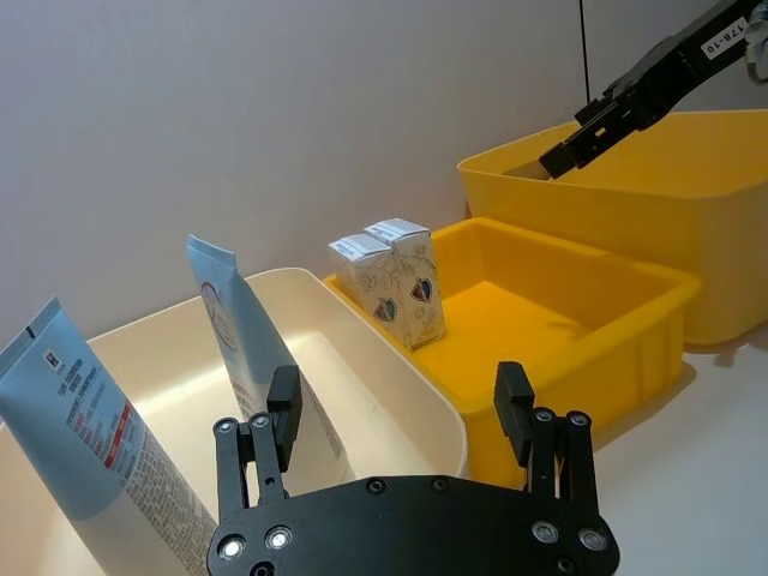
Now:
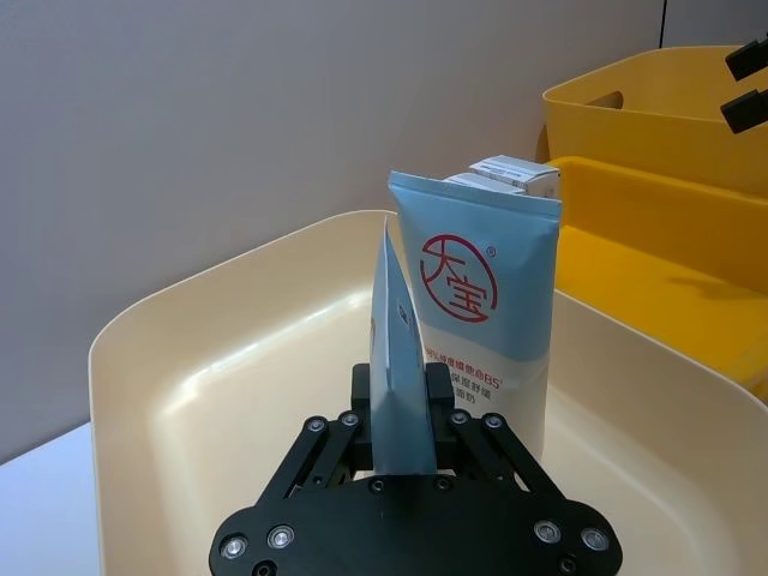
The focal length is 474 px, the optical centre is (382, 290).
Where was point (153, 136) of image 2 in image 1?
[94, 210]
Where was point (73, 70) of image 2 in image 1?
[31, 164]
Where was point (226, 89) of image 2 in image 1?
[155, 172]
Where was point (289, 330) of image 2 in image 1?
[218, 373]
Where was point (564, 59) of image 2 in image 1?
[482, 132]
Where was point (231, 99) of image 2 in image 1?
[159, 180]
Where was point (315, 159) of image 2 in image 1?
[238, 225]
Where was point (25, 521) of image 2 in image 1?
out of view
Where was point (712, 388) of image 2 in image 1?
[448, 415]
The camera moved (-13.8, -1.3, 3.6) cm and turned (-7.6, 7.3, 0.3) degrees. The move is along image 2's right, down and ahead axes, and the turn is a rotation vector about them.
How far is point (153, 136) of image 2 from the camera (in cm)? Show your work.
Match in image 1: (94, 210)
Lens distortion: small
With the camera's turn undone = (94, 210) rotated by (7.6, -7.3, -0.3) degrees = (-9, 134)
Disparity in x = -9 - 153 = -162 px
Pixels from centre = -9 - 382 = -391 px
Depth = (focal length * move right - pixels from centre * move ahead) / disparity = (474 * (-13.8) - (-391) * 3.6) / (-162) = (-6541.2 - (-1407.6)) / (-162) = -5133.6 / (-162) = 31.7 cm
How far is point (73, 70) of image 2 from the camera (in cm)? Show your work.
Match in image 1: (31, 164)
Lens distortion: small
With the camera's turn undone = (31, 164) rotated by (7.6, -7.3, -0.3) degrees = (-95, 76)
Disparity in x = -95 - 73 = -168 px
Pixels from centre = -95 - 382 = -477 px
Depth = (focal length * move right - pixels from centre * move ahead) / disparity = (474 * (-13.8) - (-477) * 3.6) / (-168) = (-6541.2 - (-1717.2)) / (-168) = -4824 / (-168) = 28.7 cm
